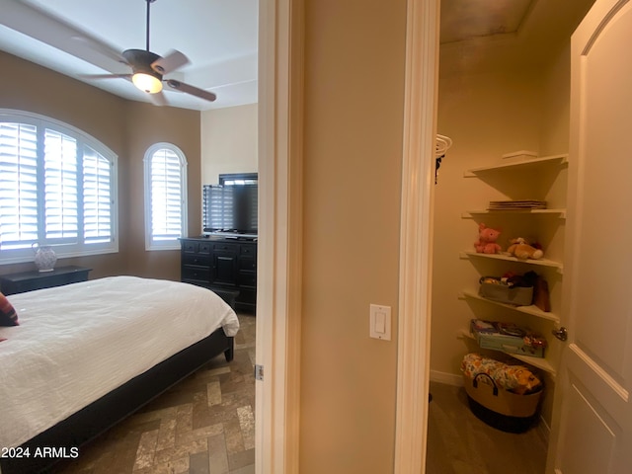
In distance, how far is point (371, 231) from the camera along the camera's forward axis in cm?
82

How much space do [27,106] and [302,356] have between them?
4.35 m

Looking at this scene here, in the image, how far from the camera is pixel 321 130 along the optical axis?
33.7 inches

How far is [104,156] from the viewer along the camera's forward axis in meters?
3.83

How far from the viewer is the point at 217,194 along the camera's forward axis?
14.2 ft

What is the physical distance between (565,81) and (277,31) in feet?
6.38

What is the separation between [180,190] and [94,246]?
1447mm

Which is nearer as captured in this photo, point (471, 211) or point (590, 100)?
point (590, 100)

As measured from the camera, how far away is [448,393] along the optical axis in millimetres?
2174

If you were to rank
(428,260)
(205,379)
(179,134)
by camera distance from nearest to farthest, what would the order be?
(428,260)
(205,379)
(179,134)

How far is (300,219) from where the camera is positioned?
872 mm

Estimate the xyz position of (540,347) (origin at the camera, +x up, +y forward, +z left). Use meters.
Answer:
(-0.74, 1.79, -1.52)

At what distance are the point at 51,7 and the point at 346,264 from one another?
377 cm

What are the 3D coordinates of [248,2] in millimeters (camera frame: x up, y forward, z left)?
(2071, 2340, 597)

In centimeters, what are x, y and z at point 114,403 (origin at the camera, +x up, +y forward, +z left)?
(-100, 159, 121)

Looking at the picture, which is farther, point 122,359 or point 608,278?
point 122,359

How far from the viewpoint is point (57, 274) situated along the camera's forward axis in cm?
309

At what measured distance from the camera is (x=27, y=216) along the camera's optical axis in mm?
3117

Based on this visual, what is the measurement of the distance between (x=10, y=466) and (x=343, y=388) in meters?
1.56

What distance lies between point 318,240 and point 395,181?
30 cm

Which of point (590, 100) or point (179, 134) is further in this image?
point (179, 134)

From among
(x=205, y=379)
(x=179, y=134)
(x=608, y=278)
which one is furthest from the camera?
(x=179, y=134)

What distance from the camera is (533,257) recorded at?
1.78 metres
